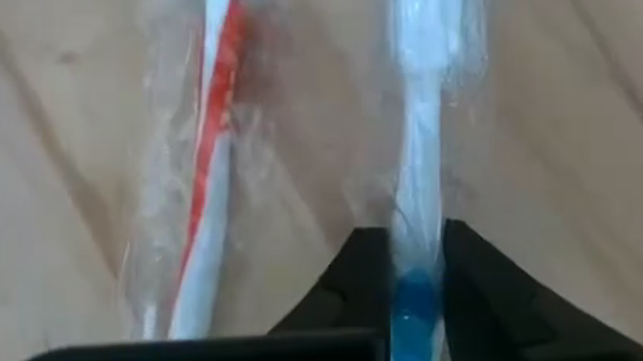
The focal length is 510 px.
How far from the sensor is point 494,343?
0.217ft

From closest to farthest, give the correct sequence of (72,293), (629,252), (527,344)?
(527,344) < (629,252) < (72,293)

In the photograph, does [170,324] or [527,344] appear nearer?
[527,344]

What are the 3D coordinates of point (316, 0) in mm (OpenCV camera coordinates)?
(-1, -38, 105)

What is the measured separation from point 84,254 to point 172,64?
4.6 centimetres

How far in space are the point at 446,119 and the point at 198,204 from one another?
0.055m

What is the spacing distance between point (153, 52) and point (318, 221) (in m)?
0.051

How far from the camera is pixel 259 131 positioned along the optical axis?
10.8 cm

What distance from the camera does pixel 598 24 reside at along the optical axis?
9.5 centimetres

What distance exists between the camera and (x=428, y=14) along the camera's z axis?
100 millimetres

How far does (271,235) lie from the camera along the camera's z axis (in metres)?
0.109

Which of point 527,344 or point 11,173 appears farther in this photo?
point 11,173

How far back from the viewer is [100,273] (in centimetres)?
11.6

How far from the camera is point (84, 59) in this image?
11.5 cm

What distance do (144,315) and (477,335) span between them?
7.4 cm

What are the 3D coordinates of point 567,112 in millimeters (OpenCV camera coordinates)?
(50, -14, 97)

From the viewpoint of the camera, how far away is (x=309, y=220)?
0.108 m
